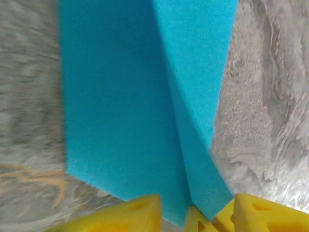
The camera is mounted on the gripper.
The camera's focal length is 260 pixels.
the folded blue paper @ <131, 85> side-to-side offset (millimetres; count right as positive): -30
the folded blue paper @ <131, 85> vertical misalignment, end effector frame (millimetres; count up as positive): 32
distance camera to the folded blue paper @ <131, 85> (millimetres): 116
